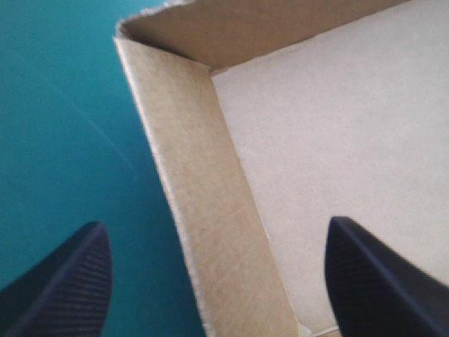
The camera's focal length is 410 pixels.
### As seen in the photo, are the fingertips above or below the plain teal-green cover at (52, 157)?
below

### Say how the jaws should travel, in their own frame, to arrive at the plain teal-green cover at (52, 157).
left by 11.4 cm, down by 4.2 cm, forward by 16.8 cm

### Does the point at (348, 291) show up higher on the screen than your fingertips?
no

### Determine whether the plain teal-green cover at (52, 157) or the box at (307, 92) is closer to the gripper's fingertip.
box

